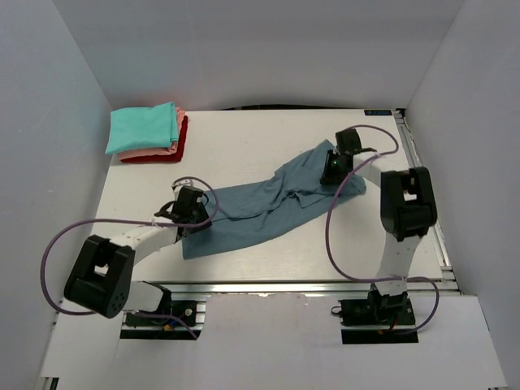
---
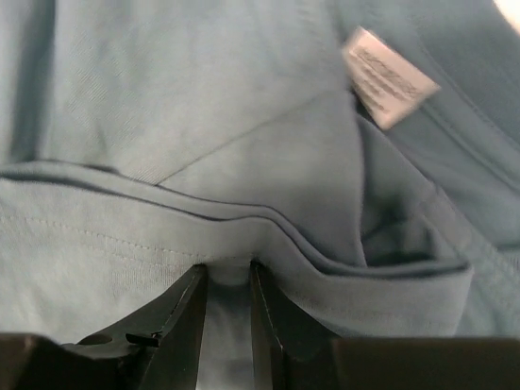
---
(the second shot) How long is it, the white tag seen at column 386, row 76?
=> 29mm
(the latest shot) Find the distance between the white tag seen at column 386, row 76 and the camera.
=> 108mm
